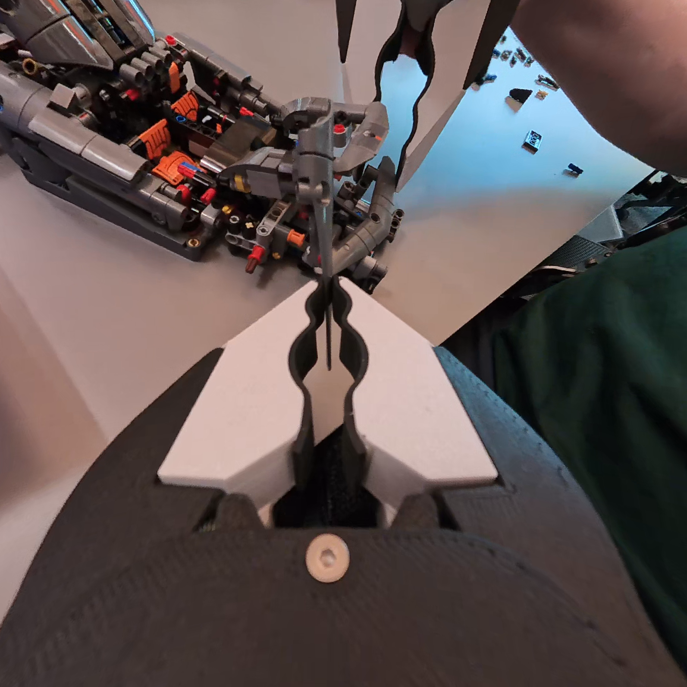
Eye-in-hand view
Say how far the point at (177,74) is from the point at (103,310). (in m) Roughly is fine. 0.14
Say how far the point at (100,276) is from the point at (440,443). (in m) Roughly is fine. 0.18
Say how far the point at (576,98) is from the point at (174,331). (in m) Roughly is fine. 0.35
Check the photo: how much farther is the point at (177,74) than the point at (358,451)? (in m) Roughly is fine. 0.11
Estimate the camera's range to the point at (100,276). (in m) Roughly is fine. 0.17
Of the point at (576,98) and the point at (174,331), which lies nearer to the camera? point at (174,331)
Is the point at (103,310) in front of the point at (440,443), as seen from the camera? No
